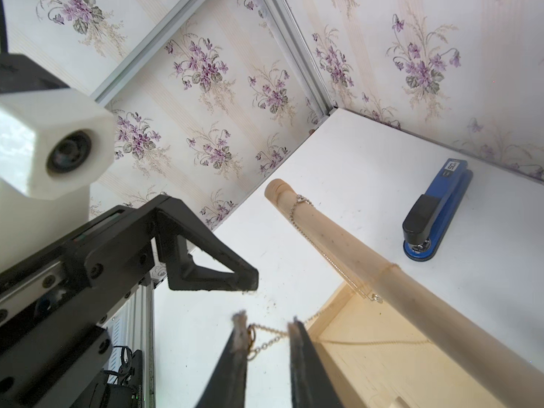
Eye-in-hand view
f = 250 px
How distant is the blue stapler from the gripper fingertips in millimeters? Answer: about 320 mm
